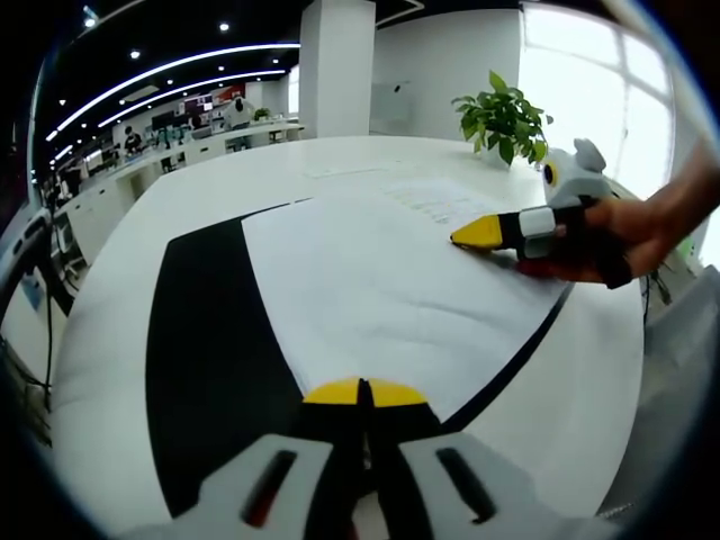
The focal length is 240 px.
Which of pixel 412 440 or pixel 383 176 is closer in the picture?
pixel 412 440

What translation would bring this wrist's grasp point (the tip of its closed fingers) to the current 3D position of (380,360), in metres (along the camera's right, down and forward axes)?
(0.007, -0.006, 0.016)

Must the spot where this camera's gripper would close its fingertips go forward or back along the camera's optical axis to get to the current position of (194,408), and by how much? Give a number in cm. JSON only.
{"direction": "back", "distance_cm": 2.0}

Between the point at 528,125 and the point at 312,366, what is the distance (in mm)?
882

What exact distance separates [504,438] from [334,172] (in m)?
0.484

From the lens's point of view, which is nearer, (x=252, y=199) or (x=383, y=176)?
(x=252, y=199)

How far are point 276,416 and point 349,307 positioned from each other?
0.291 feet

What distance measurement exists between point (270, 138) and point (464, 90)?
3.827m

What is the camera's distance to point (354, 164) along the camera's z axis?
51.0cm

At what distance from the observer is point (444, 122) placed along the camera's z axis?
2.321m

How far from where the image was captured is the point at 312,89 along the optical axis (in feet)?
6.936

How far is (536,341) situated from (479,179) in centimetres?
48.0

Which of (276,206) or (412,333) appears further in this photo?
(276,206)

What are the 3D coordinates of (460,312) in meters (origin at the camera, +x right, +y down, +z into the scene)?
(0.070, 0.030, 0.158)

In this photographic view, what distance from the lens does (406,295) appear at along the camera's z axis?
0.173 metres

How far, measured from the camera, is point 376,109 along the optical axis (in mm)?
3042

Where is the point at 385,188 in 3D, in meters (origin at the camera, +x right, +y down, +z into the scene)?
(0.034, -0.125, 0.347)

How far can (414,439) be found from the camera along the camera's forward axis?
63mm

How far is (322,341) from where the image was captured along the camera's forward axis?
5.61 inches

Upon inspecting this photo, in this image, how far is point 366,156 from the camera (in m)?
0.585

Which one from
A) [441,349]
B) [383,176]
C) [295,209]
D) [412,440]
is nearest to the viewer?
[412,440]

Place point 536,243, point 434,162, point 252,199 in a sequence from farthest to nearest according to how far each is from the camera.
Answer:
point 434,162, point 252,199, point 536,243

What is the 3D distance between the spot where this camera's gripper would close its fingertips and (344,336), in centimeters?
3.8

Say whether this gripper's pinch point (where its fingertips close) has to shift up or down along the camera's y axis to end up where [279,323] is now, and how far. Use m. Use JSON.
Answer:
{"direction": "up", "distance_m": 0.022}

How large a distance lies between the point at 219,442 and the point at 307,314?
105 mm

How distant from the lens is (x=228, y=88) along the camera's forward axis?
4.539 metres

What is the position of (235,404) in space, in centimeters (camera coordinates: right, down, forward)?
(-7.2, 7.6, 10.5)
